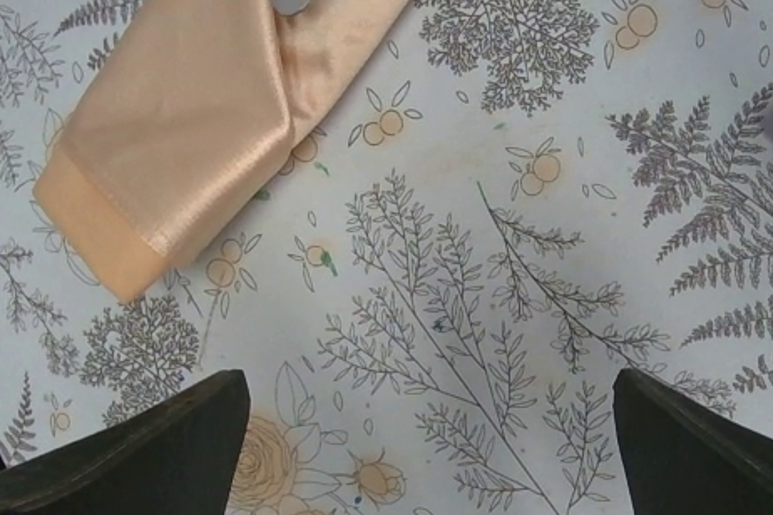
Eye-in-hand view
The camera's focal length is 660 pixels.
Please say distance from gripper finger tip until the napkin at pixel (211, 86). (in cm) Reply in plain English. Distance from the fingertips to the napkin at pixel (211, 86): 15.3 centimeters.
